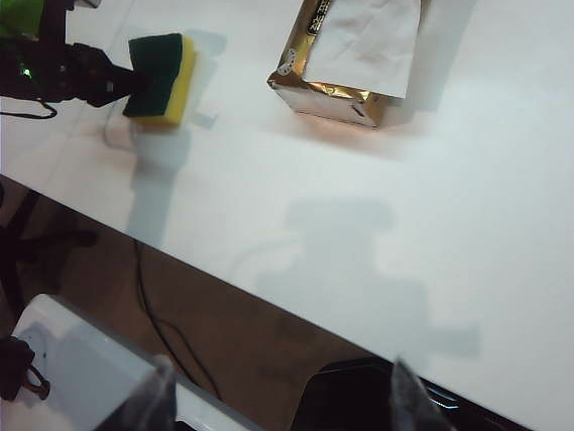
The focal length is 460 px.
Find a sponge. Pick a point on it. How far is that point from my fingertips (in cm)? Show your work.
Where the fingertips would meet: pixel (285, 366), depth ≈ 9.6 cm
Sponge: pixel (164, 58), depth ≈ 54.1 cm
Ahead = object depth − fingertip depth = 54.1 − 9.6 = 44.5 cm
Right of the fingertips ≈ -18.3 cm
Down from the fingertips ≈ -18.9 cm
Distance = √(ahead² + right² + down²) = √(44.5² + (-18.3)² + (-18.9)²) = 51.7 cm
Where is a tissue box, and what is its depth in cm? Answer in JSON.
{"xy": [344, 103], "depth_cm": 37.9}
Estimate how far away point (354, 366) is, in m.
1.088
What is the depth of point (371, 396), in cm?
100.2
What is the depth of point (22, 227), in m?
2.036
